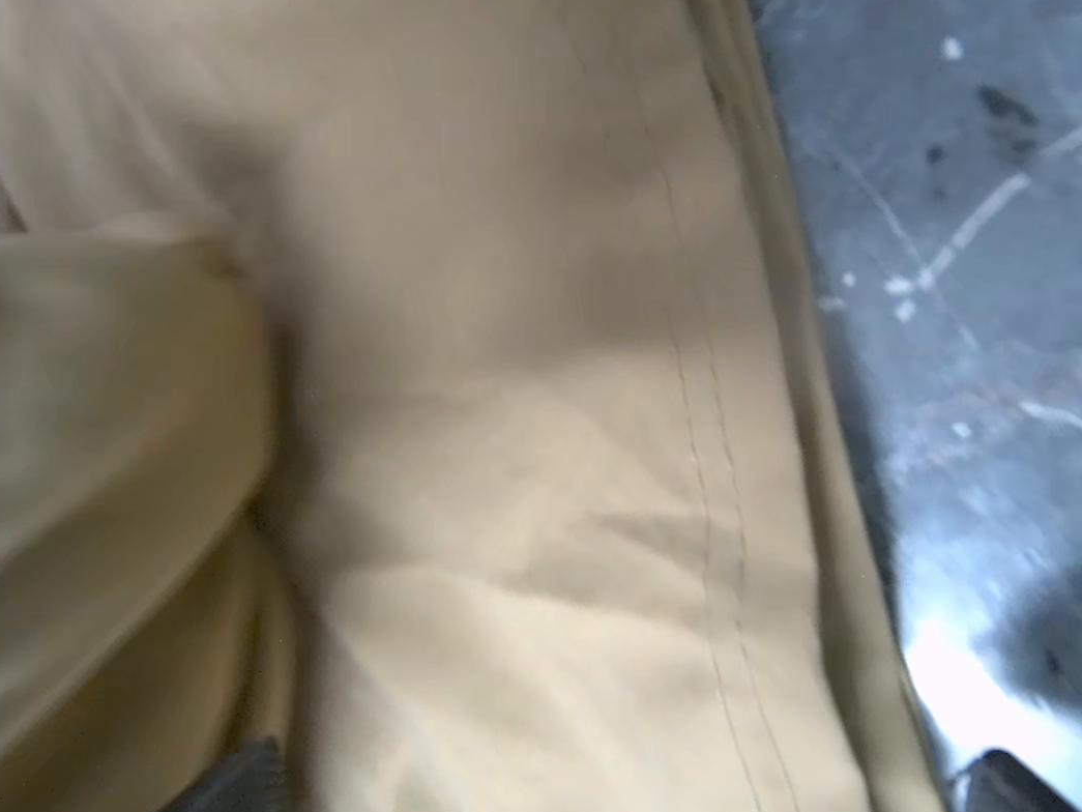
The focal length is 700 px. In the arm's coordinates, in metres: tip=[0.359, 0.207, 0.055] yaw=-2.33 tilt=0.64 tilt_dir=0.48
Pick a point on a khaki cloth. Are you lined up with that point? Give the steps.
Khaki cloth: pixel (368, 28)
Spot straight below the gripper: (709, 667)
Error right in the picture ≈ -0.064 m
Error up in the picture ≈ 0.096 m
Picture right, in the arm's axes = (cos(yaw), sin(yaw)) = (cos(-2.33), sin(-2.33)) = (-0.688, -0.725)
Picture up, in the arm's axes = (-sin(yaw), cos(yaw)) = (0.725, -0.688)
Move = error right * picture right + error up * picture up = -0.064 * (-0.688, -0.725) + 0.096 * (0.725, -0.688) = (0.114, -0.020) m
Target = tip + move = (0.359, 0.207) + (0.114, -0.020) = (0.473, 0.187) m
Length of the move = sqrt(0.114^2 + (-0.020)^2) = 0.116 m
Lined up (within 0.02 m)? 0.116 >= 0.02, so no
